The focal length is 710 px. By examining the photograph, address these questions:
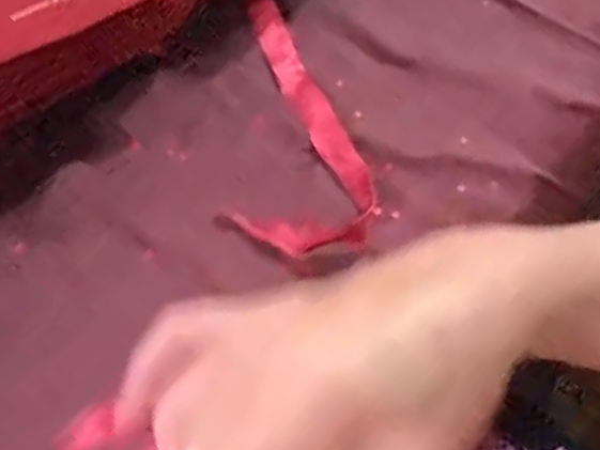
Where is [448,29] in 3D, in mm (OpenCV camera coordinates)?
(102, -135, 487)

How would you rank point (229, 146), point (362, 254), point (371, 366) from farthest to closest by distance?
point (229, 146) > point (362, 254) > point (371, 366)

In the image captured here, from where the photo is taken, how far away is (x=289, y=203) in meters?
0.423

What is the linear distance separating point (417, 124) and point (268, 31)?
0.121 m

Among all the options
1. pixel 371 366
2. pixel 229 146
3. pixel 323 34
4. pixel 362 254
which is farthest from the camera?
pixel 323 34

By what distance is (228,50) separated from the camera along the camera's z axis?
47.7 cm

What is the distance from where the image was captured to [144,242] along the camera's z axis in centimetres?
41.2

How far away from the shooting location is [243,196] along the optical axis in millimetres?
425

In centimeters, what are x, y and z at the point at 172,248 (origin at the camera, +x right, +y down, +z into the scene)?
(-7.3, 1.3, 41.0)

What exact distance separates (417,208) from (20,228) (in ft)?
0.764

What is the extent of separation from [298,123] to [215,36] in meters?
0.089

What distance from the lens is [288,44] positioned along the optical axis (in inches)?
18.84

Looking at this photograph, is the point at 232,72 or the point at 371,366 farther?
the point at 232,72

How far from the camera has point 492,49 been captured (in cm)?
47.2

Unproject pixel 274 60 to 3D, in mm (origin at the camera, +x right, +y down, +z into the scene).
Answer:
(-17, -110, 475)

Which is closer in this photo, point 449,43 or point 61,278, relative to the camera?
point 61,278

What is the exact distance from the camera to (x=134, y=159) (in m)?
0.435

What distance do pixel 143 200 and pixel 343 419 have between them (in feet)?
0.865

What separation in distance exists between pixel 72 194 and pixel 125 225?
39 mm

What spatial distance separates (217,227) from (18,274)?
11.5 cm

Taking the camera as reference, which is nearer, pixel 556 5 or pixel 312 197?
pixel 312 197

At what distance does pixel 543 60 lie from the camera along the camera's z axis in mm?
466

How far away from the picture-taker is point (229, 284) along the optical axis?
397mm
